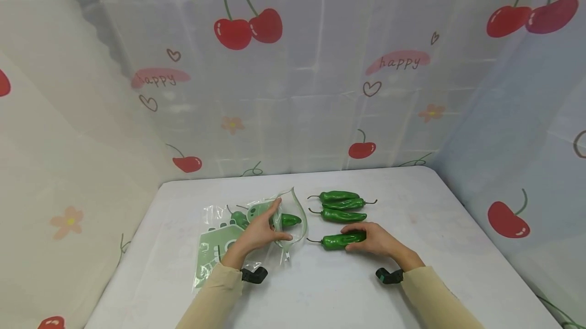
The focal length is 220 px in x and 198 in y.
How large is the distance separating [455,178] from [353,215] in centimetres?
39.2

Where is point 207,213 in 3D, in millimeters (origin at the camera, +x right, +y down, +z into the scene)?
(-262, 171, 682)

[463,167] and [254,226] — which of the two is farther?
[463,167]

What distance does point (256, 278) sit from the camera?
473 mm

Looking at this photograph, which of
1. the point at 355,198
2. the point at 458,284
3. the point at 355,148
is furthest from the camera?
the point at 355,148

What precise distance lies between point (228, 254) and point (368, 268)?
0.340 meters

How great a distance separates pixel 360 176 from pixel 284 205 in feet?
1.014

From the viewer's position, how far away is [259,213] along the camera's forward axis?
632 millimetres

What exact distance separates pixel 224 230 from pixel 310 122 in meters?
0.437

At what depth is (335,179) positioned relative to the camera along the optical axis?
2.592ft

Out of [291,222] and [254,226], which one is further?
[291,222]

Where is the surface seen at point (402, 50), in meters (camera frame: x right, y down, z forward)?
(0.271, -0.306, 0.529)

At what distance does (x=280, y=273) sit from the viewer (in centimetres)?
54.7

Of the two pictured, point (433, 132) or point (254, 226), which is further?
point (433, 132)

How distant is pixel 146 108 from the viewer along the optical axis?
60.5 cm

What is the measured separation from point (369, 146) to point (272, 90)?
1.296 feet

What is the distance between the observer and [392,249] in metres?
0.496

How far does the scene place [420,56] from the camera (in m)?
0.541

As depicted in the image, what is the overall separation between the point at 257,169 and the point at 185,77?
40.2 cm

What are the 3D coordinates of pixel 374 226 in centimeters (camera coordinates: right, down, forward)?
(21.1, 17.4, 54.9)

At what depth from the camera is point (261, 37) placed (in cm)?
49.2

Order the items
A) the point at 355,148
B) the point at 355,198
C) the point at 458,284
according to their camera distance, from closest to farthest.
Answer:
the point at 458,284
the point at 355,198
the point at 355,148

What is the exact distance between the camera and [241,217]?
63.7cm
